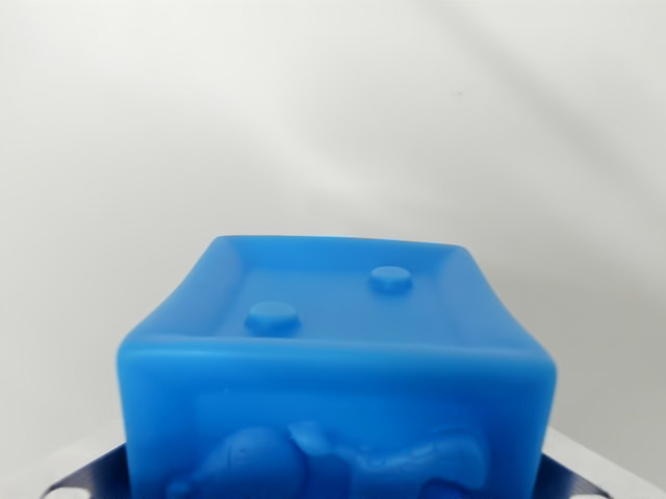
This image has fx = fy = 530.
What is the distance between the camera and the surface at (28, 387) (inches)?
It's roughly 8.3 in from the lens.

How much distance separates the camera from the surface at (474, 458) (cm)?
I'd estimate 7.2 cm.

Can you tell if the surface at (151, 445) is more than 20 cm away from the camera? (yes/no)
No

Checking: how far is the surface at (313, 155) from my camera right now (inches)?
Its depth is about 7.4 in.

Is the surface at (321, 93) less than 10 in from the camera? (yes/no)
Yes

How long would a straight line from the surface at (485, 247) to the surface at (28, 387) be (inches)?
roughly 7.4 in

